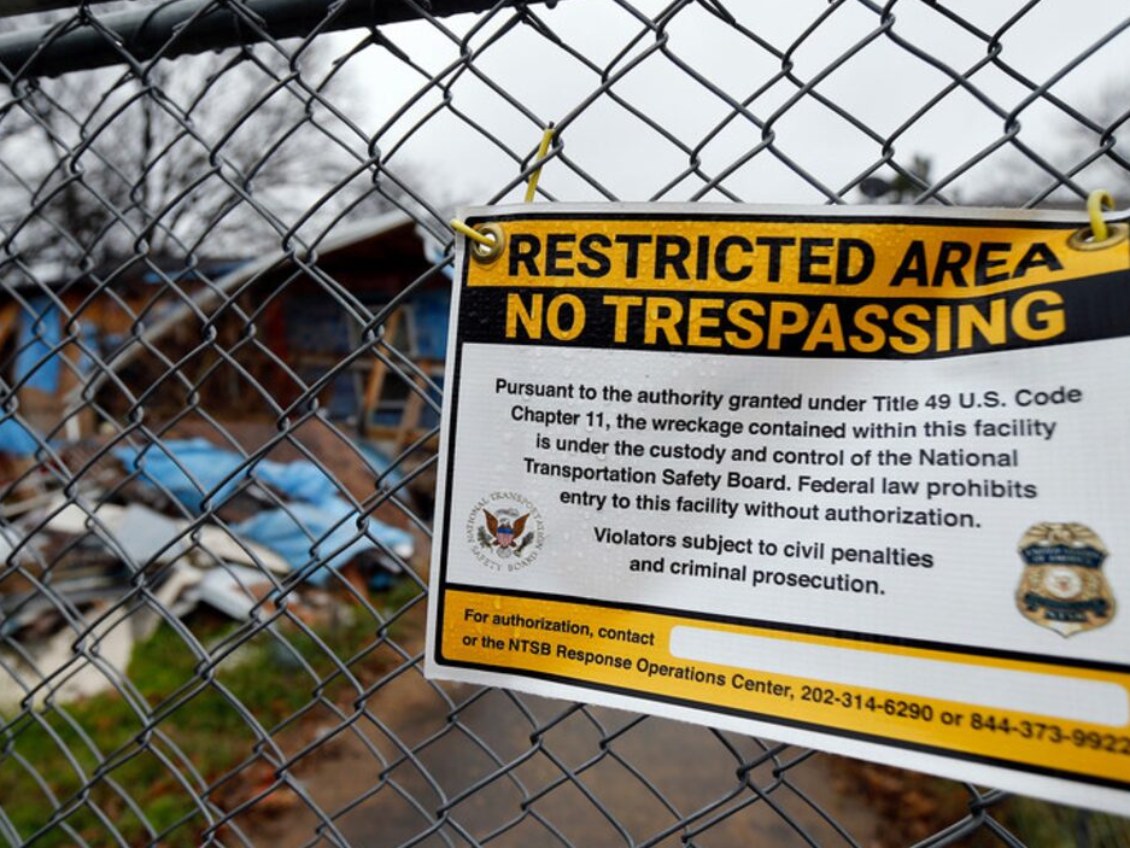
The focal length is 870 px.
Q1. What's the distance to the restricted area no trespassing sign at (831,489) from the camera position? Answer in inches. Tell me briefly.
A1. The depth is 18.6 inches.

Q2. The spot at pixel (489,597) — depth? Answer in inches. Tell me briefly.
A2. 20.6 inches.

Q3. Give the 3D distance separating the twisted wire tie on fence at (493,232) and the restricted area no trespassing sign at (831,489). Answer in inches. Tell me briefly.
A3. I get 9.6 inches.

